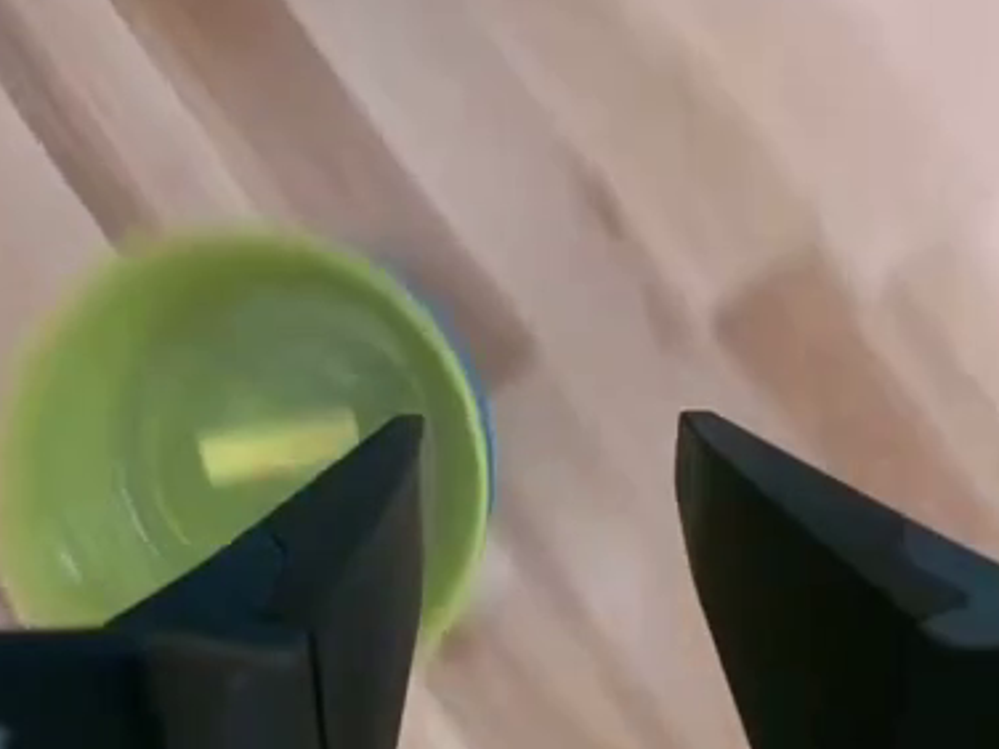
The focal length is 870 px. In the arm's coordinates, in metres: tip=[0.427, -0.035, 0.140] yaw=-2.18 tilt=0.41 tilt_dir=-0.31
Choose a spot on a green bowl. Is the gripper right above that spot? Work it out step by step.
Green bowl: at (237, 335)
Going straight down, the gripper lands at: (580, 379)
Error right in the picture ≈ -0.089 m
Error up in the picture ≈ 0.012 m
Picture right, in the arm's axes = (cos(yaw), sin(yaw)) = (cos(-2.18), sin(-2.18)) = (-0.572, -0.820)
Picture up, in the arm's axes = (-sin(yaw), cos(yaw)) = (0.820, -0.572)
Move = error right · picture right + error up · picture up = -0.089 · (-0.572, -0.820) + 0.012 · (0.820, -0.572) = (0.061, 0.066) m
New position = tip + move = (0.427, -0.035) + (0.061, 0.066) = (0.488, 0.031) m
Distance to move = √(0.061² + 0.066²) = 0.090 m
Lined up (within 0.02 m)? 0.090 ≥ 0.02, so no
